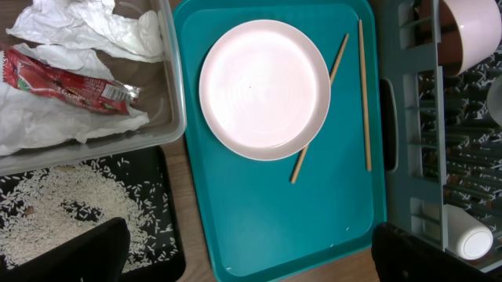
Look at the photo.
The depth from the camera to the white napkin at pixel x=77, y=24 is 10.9in.
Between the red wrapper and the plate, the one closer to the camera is the red wrapper.
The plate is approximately 7.4in in width.
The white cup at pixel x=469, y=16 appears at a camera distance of 11.5in.
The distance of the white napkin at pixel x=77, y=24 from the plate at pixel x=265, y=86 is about 9.1in.
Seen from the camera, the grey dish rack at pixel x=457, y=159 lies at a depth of 15.7in.
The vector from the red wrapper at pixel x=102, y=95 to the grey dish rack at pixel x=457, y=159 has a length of 20.1in.
